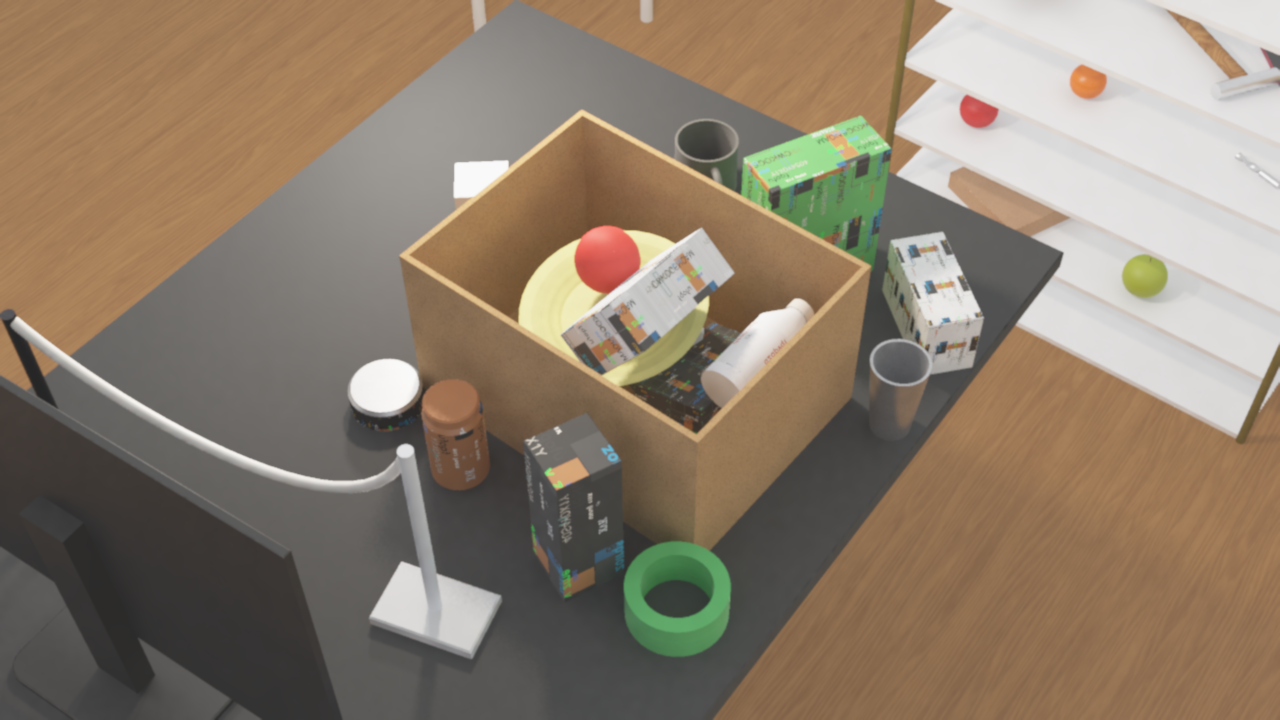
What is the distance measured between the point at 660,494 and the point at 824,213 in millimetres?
418

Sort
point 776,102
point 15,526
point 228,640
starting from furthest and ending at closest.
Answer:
point 776,102
point 15,526
point 228,640

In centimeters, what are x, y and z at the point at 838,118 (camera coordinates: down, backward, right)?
(-51.9, -346.3, 42.7)

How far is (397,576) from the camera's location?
169.3cm

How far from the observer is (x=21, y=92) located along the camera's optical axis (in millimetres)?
3533

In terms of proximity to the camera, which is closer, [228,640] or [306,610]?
[306,610]

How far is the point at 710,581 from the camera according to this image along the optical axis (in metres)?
1.666

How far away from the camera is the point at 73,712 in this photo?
159.8cm

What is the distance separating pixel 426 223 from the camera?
205.4cm

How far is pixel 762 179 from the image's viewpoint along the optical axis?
1810 mm

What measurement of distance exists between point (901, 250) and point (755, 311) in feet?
0.622

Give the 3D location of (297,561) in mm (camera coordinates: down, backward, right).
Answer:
(216, -1724, -367)

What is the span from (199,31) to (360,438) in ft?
6.993

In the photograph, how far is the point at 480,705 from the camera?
5.289ft

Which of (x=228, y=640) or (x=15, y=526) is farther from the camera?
(x=15, y=526)

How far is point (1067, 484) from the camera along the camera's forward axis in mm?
2834

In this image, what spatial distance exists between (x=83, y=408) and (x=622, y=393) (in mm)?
684

